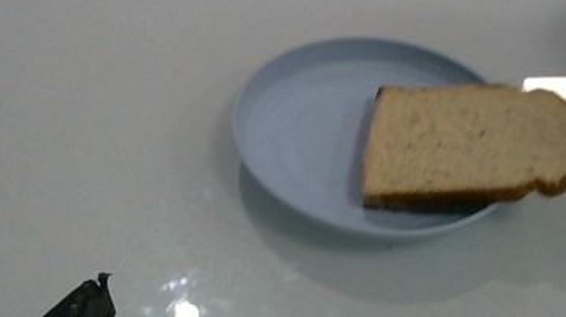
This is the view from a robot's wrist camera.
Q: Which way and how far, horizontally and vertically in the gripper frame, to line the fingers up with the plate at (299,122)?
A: left: 0.003 m and down: 0.150 m
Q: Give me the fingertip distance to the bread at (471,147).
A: approximately 0.311 m
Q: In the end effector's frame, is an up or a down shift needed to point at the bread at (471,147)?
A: down
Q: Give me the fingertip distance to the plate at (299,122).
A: approximately 0.359 m
